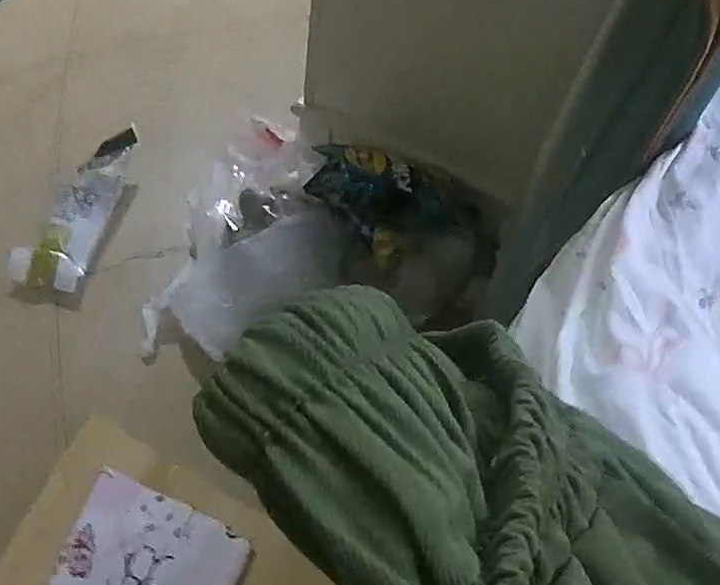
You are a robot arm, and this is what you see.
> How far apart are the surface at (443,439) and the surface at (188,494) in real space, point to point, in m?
0.514 m
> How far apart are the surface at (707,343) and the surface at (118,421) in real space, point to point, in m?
0.663 m
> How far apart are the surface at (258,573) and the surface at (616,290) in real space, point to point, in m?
0.400 m
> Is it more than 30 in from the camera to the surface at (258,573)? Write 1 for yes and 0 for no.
0
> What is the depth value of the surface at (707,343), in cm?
31.5 cm
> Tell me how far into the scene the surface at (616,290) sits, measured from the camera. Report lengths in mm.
323 mm
